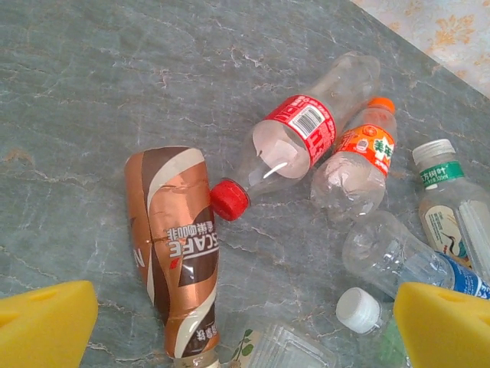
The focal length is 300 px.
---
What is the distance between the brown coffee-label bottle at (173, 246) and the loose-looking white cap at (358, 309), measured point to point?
15.4 centimetres
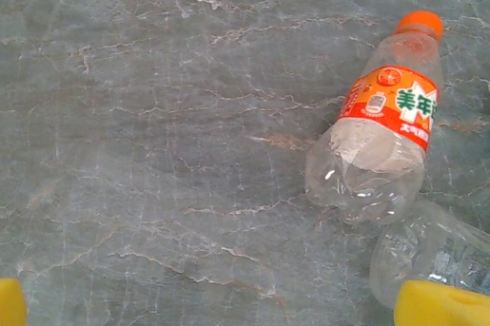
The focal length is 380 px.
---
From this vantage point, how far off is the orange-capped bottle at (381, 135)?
20.7 centimetres
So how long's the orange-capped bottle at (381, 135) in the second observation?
11.0 centimetres
